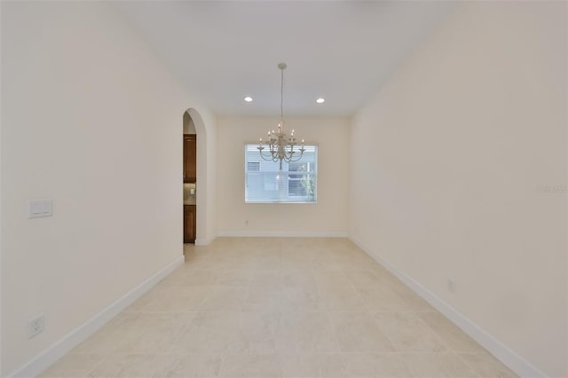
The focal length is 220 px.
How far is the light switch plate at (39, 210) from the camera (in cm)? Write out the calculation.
Edges: (29, 209), (53, 209)
Physical size ~ 16.4 cm
Apparent size = 53 - 29 = 24 px
Distance = focal length * physical size / apparent size = 220 * 16.4 / 24 = 150.3 cm
